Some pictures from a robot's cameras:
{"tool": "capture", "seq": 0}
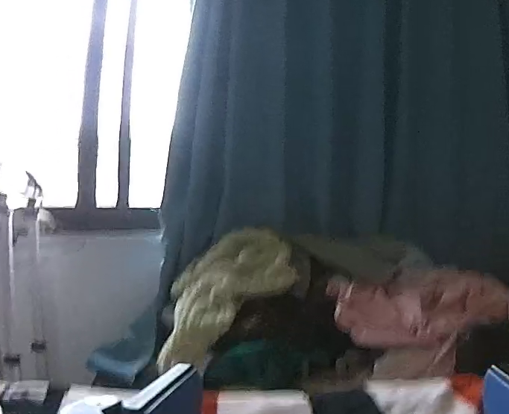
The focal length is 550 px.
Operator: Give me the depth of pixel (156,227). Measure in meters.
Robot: 1.90
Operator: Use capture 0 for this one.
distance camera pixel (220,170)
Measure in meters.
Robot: 1.80
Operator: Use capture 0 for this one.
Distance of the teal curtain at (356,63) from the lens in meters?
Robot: 1.92
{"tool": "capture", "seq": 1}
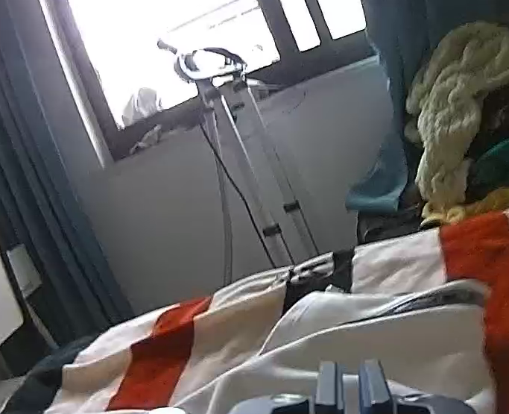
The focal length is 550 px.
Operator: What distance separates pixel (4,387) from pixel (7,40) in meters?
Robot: 1.23
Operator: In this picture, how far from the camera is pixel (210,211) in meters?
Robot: 1.96
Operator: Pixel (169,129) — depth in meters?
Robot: 1.97
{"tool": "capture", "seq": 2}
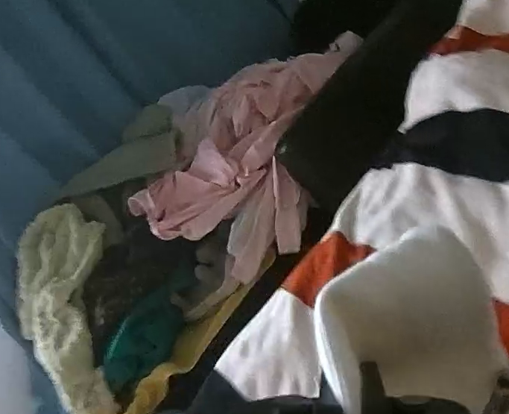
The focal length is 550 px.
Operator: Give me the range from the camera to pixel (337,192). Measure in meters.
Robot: 1.11
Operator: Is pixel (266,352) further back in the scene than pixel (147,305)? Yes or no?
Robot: No
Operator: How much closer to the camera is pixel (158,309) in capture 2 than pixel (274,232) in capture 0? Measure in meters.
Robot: 0.54
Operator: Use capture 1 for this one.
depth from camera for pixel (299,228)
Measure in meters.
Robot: 1.80
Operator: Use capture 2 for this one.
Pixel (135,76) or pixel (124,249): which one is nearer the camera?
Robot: pixel (124,249)
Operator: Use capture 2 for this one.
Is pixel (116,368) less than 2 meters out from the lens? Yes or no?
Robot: Yes
